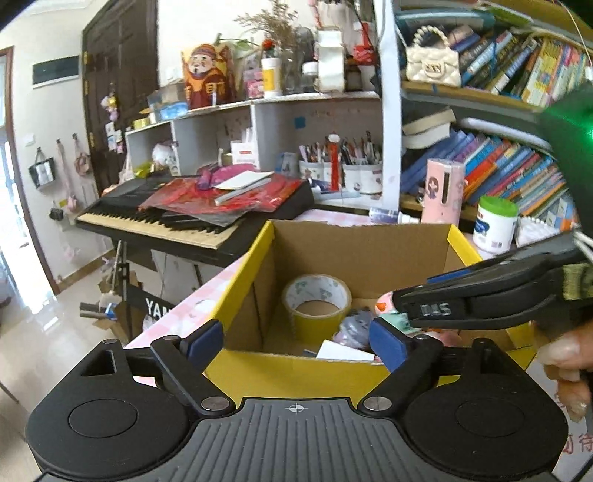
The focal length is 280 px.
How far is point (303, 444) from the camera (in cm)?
4.7
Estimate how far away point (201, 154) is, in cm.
109.7
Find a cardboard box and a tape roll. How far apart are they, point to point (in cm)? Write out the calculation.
Cardboard box: pixel (260, 360), depth ≈ 16.2 cm
Tape roll: pixel (311, 328), depth ≈ 30.8 cm
Difference across the image ≈ 4.3 cm
Depth difference = 30.8 − 16.2 = 14.6 cm
Straight-line distance = √(difference across the image² + depth difference²) = √(4.3² + 14.6²) = 15.2 cm
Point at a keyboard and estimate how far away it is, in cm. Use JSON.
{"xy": [114, 216], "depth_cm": 81.4}
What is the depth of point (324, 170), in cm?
88.1
